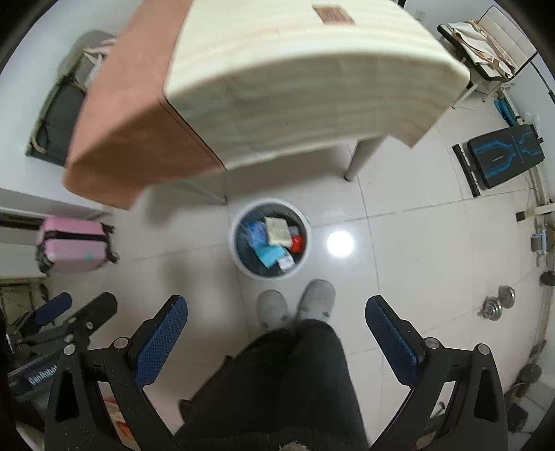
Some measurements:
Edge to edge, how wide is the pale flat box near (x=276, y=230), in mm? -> 76 mm.
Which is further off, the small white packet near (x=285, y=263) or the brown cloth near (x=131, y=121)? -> The small white packet.
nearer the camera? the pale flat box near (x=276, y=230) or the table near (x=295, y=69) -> The table.
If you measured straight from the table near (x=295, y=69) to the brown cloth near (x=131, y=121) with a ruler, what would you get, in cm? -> 23.9 cm.
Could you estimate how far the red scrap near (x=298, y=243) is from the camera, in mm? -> 697 mm.
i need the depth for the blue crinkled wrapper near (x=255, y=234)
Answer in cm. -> 72.8 cm.
